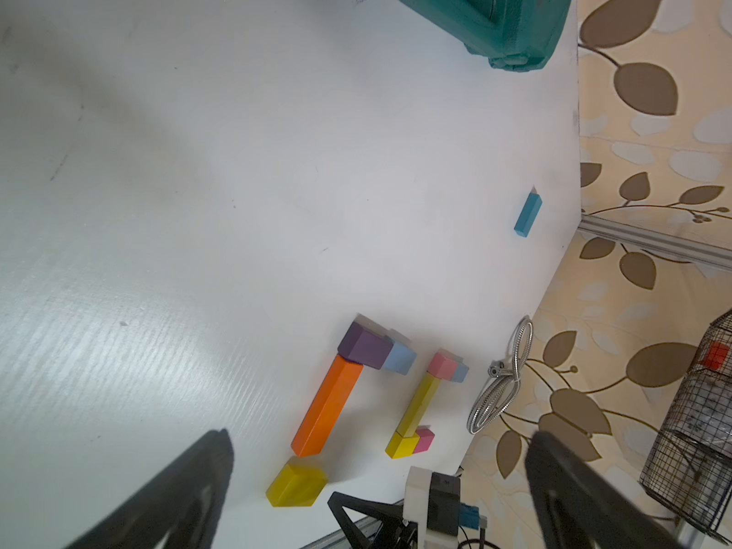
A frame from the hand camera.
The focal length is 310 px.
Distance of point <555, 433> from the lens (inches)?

~29.0 inches.

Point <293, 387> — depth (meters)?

~0.258 meters.

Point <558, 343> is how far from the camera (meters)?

~0.789 meters.

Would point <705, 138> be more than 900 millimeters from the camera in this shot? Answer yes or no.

No.

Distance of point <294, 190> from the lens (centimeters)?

~19.8 centimeters.

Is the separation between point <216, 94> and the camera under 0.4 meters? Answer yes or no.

Yes.

